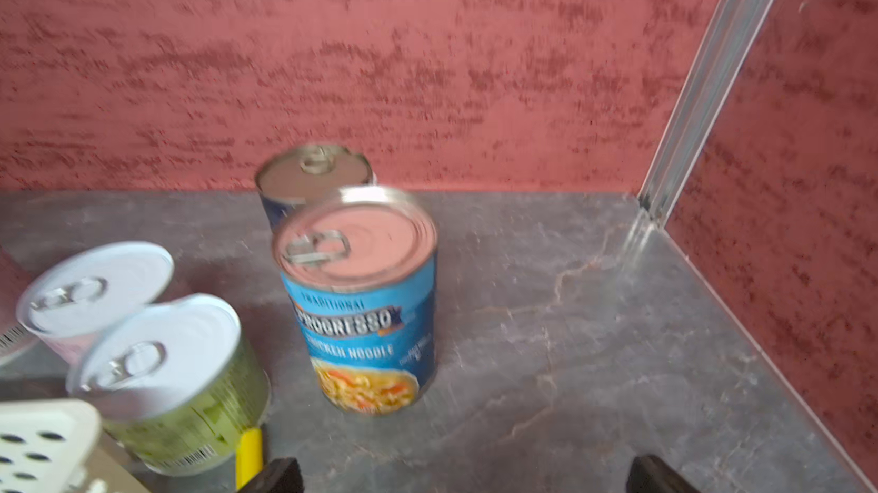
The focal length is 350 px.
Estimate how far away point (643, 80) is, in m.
0.406
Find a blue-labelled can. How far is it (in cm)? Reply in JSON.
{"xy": [354, 249], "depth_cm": 18.2}
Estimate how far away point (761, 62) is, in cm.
35.1
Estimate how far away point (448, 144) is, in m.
0.435
